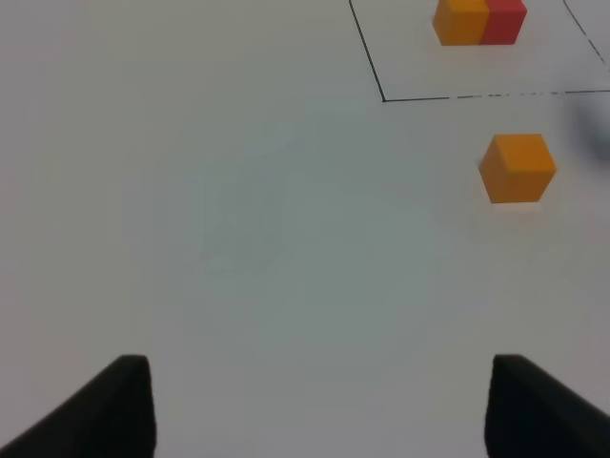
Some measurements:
Q1. Checking: how far is the point at [227, 98] from my camera right now?
A1. 53.3 centimetres

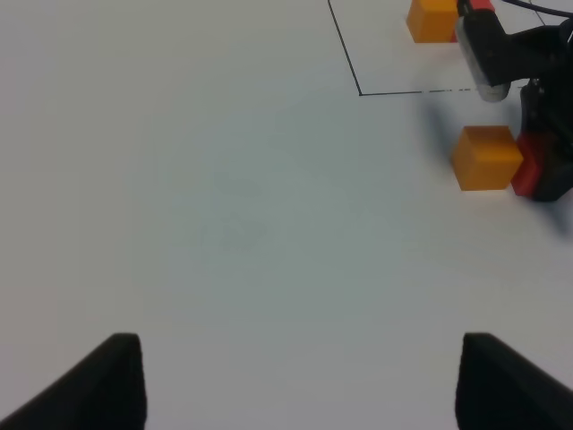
Q2. Checking: how far is the point at [123, 81] from my camera right now?
A2. 53.2 centimetres

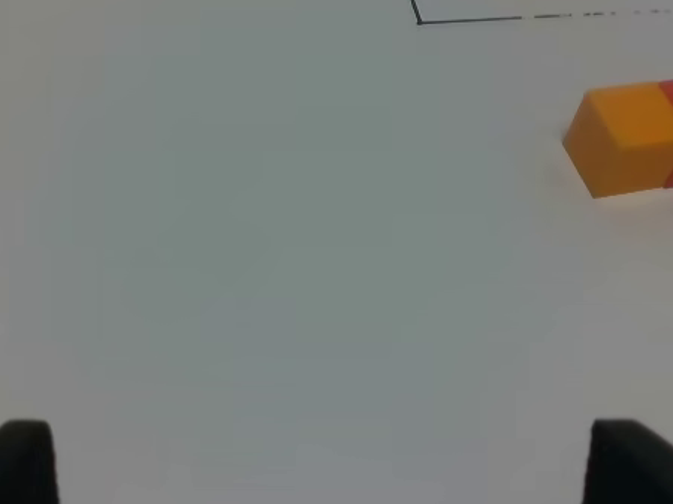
Q3. Checking: how far is the point at [458, 256] from my camera right now?
A3. 44.8 centimetres

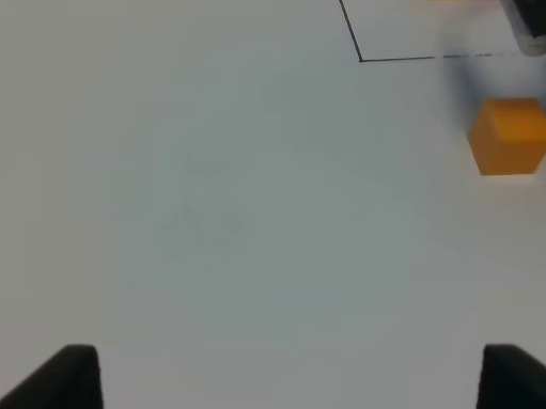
Q4. Checking: how far is the point at [60, 24] from my camera right now?
A4. 54.8 centimetres

